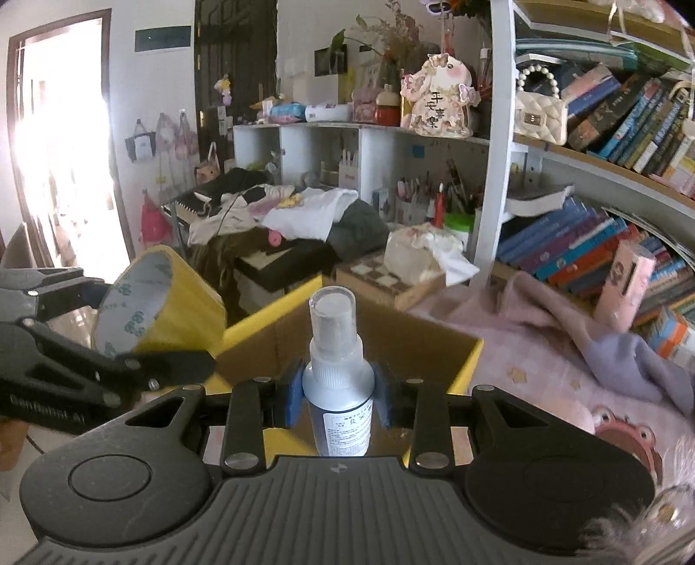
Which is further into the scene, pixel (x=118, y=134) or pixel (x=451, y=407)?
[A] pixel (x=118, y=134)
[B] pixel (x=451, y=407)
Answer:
[A] pixel (x=118, y=134)
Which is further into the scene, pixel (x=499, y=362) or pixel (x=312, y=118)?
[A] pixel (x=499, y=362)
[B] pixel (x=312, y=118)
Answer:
[B] pixel (x=312, y=118)
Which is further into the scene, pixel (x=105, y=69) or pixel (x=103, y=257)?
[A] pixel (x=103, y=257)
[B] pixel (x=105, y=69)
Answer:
[A] pixel (x=103, y=257)
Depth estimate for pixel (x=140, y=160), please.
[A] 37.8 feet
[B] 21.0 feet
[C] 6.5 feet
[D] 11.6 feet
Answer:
[C] 6.5 feet
